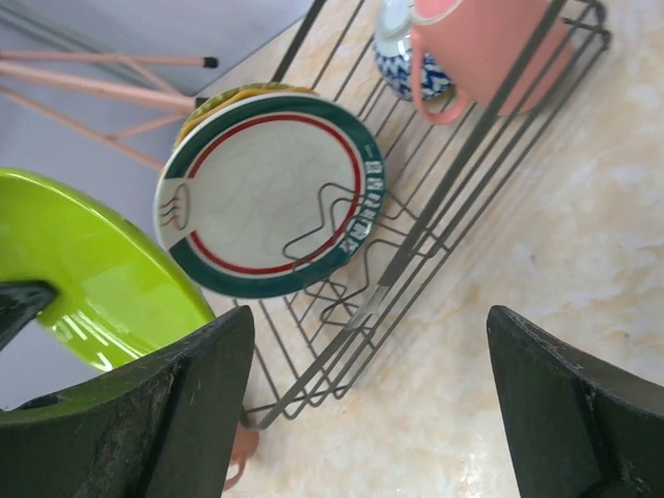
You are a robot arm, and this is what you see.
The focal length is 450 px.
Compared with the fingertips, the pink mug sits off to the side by 2.4 inches to the right.
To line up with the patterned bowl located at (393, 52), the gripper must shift right.
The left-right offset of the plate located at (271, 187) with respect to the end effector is 3.6 inches to the left.
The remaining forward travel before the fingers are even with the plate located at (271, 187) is 8.2 inches.
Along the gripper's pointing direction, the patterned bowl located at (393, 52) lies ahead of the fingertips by 12.1 inches.
